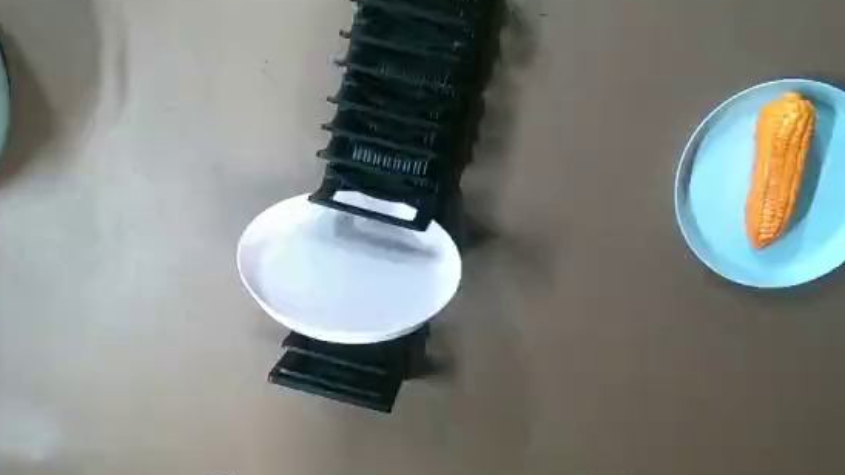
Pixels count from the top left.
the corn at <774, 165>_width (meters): 0.040
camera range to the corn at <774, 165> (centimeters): 50.5
